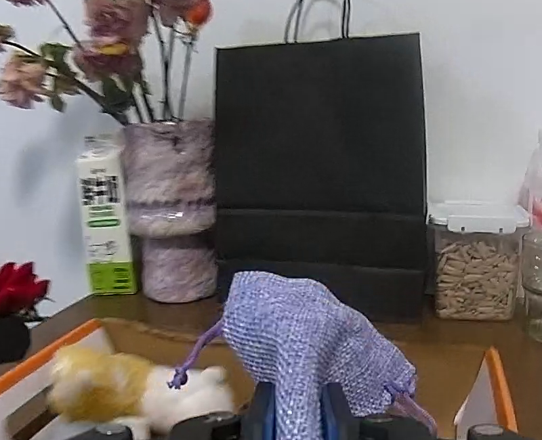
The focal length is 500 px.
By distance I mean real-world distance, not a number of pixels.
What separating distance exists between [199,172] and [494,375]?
0.455 m

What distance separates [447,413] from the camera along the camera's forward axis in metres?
0.344

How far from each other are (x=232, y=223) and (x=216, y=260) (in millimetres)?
54

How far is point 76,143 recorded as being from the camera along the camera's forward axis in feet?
2.694

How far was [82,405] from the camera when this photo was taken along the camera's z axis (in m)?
0.302

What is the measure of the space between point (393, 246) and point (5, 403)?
16.78 inches

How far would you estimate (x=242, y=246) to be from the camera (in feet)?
2.047

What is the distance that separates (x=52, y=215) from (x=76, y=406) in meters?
0.641

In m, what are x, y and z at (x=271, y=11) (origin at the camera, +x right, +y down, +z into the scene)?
(-0.002, -0.296, 0.670)

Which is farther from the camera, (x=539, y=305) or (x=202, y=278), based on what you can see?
(x=202, y=278)

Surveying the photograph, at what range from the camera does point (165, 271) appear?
67.1 cm

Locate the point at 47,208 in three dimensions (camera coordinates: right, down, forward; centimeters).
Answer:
(-41.2, -2.8, 87.0)

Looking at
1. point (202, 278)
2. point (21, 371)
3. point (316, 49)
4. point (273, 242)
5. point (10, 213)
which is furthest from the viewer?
point (10, 213)

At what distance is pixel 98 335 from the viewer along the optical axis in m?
0.418

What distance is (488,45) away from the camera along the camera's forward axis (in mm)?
585

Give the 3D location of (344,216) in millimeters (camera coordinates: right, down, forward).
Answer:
(84, -5, 575)

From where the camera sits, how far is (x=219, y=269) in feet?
2.095

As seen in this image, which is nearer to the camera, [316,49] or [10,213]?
[316,49]

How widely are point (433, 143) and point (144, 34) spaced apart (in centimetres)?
38.7

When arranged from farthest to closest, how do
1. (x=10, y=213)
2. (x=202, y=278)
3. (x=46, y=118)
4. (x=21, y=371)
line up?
(x=10, y=213) → (x=46, y=118) → (x=202, y=278) → (x=21, y=371)

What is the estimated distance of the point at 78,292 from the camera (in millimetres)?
878

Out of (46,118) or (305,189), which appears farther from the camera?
(46,118)

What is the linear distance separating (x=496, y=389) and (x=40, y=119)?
84.5cm
